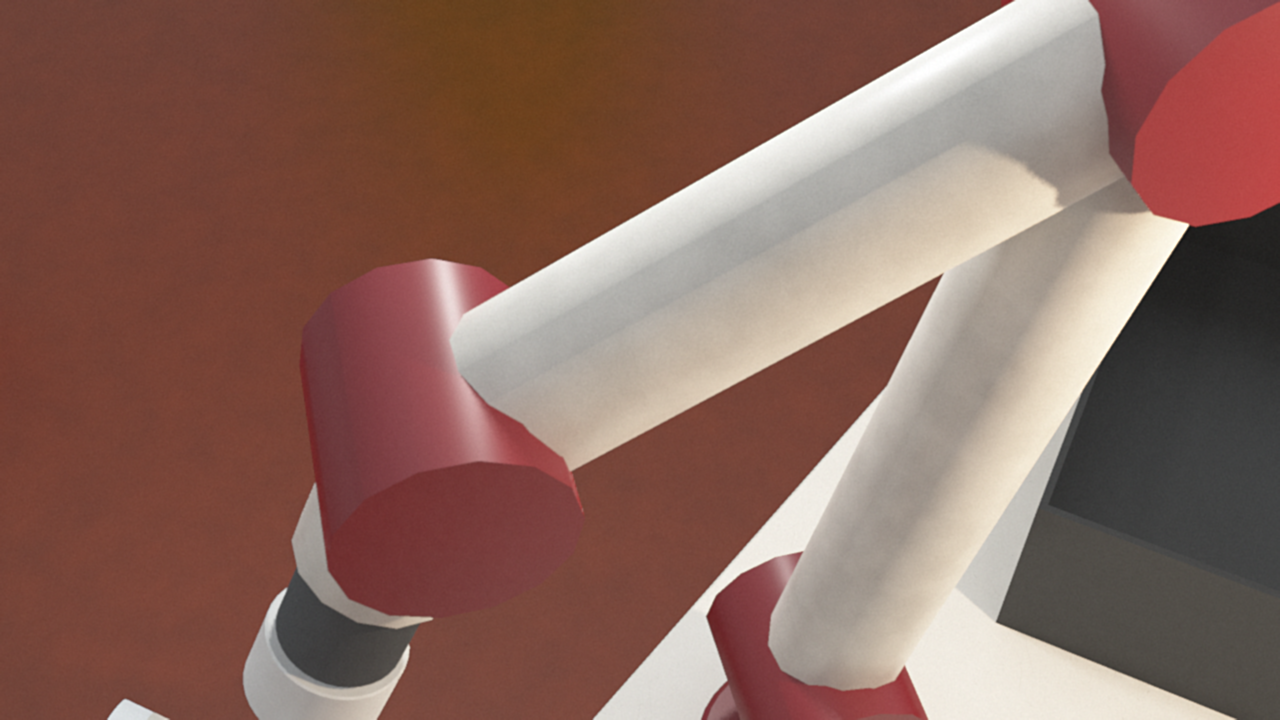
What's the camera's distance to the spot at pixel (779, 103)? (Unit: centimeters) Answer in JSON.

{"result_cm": 231}

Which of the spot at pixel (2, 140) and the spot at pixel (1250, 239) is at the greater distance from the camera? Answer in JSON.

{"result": "spot at pixel (2, 140)"}

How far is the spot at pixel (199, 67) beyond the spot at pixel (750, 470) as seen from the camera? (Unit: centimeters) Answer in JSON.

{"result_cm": 55}

